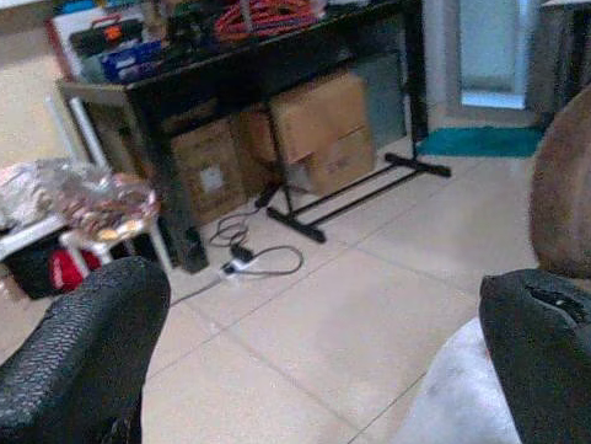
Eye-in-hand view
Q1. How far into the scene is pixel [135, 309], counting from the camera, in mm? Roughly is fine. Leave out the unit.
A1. 80

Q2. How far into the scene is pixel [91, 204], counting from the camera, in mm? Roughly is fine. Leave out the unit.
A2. 1554

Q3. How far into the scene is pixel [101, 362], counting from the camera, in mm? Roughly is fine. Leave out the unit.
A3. 68

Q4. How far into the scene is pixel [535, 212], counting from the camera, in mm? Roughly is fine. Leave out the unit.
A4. 816

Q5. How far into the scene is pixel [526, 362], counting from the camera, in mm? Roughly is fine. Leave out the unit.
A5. 83

